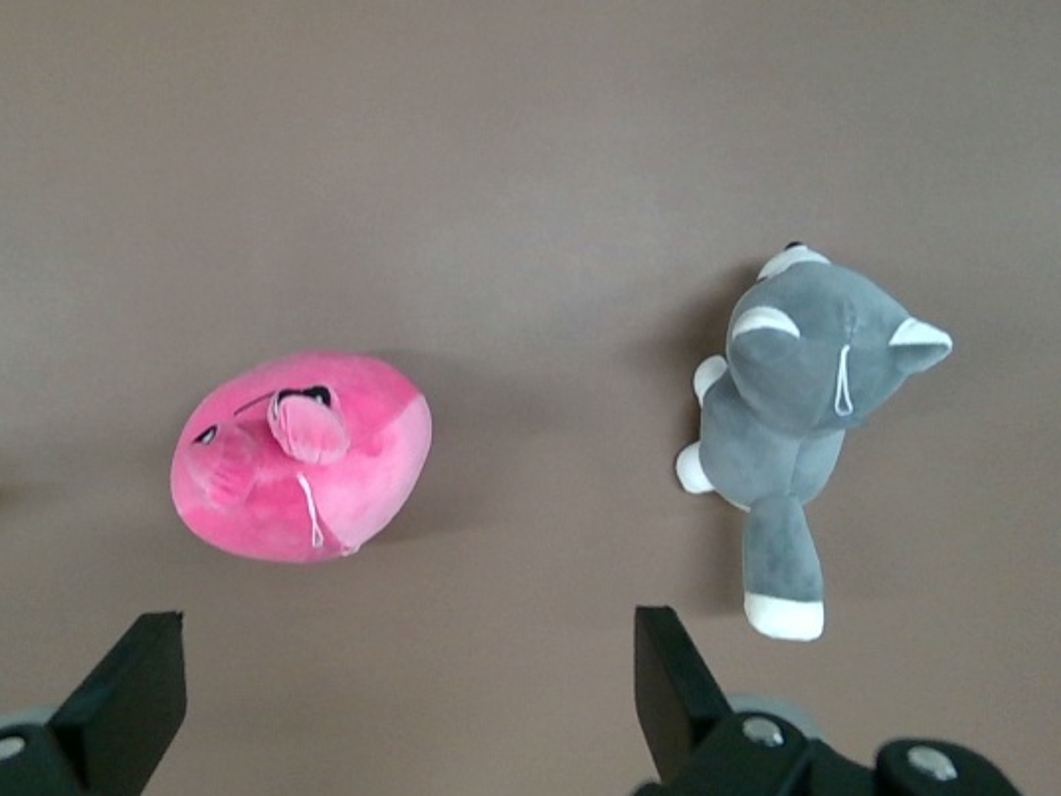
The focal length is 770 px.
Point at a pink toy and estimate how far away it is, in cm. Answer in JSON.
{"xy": [299, 458], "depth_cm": 45.2}
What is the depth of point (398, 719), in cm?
64.0
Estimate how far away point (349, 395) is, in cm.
49.7
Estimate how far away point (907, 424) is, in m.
0.631
